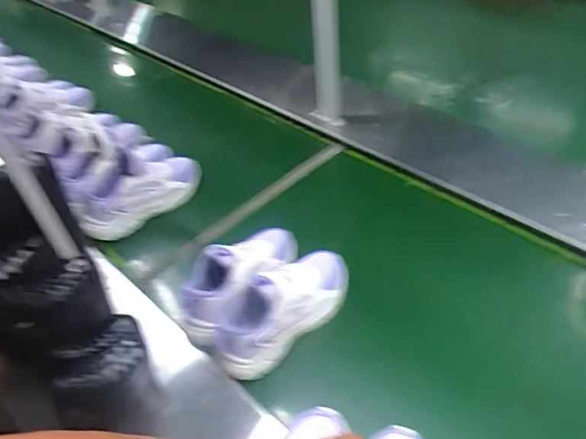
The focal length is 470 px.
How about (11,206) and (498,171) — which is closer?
(11,206)

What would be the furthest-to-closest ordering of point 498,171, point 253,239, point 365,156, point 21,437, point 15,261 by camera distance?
point 365,156
point 498,171
point 253,239
point 15,261
point 21,437

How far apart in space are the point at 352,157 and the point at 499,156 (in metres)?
0.32

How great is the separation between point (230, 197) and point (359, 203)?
0.30 m

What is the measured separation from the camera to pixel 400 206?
98.9cm

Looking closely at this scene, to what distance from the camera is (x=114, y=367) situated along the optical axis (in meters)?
0.63

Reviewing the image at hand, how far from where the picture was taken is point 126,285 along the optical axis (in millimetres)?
887

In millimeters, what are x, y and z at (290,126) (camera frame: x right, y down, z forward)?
(-5, -245, 1245)

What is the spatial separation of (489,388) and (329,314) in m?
0.29

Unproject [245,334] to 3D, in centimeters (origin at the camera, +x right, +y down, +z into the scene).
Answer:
(-6.7, 16.3, 67.7)

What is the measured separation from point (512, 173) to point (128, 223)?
78.5 cm

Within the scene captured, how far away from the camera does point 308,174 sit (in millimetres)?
1064

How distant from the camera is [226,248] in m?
0.76

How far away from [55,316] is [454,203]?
73.9 cm

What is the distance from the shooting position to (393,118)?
3.684 feet

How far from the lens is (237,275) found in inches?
29.35

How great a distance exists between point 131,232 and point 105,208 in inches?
2.76

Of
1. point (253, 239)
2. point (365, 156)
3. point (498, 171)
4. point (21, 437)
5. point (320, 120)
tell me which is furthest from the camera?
point (320, 120)

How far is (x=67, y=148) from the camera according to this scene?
1106 millimetres

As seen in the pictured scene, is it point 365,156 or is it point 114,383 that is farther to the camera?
point 365,156

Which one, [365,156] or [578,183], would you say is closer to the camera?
[578,183]

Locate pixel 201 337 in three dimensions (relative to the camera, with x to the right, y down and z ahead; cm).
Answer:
(-14.1, 18.2, 73.8)

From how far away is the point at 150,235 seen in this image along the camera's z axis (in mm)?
987
